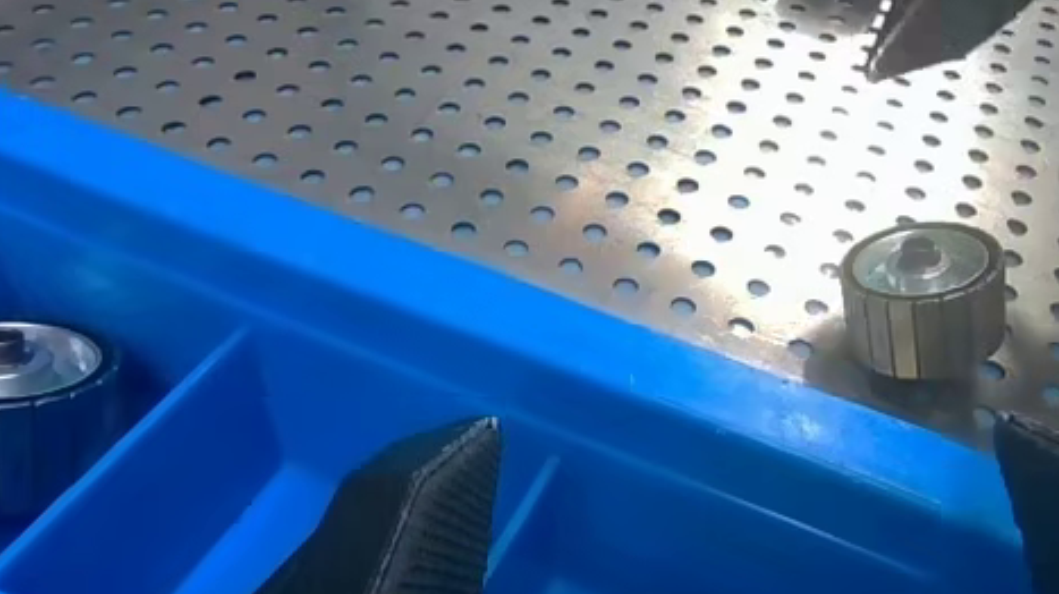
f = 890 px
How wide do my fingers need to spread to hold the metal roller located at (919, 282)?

3.6 cm

